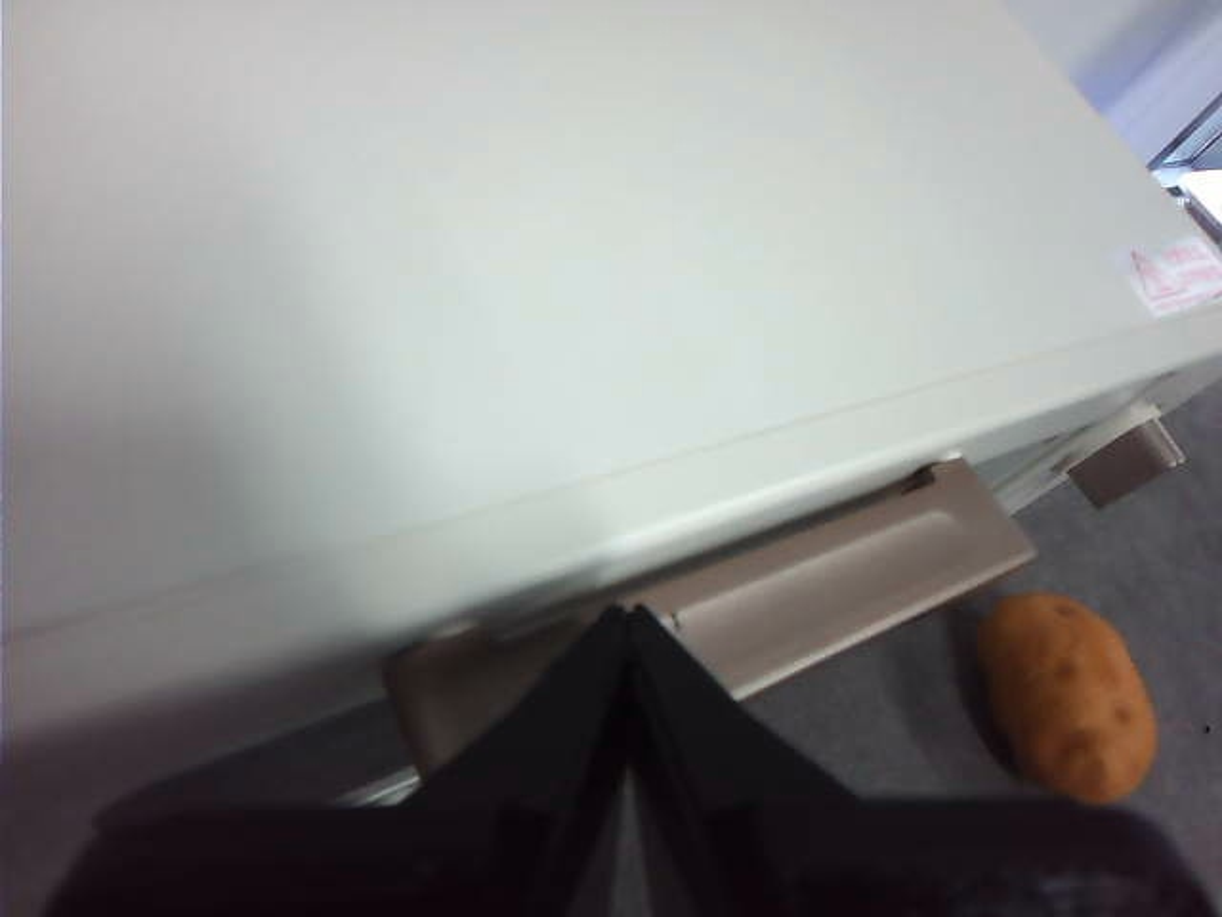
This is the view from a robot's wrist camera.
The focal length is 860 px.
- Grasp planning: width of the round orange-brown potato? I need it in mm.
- 61 mm, roughly.
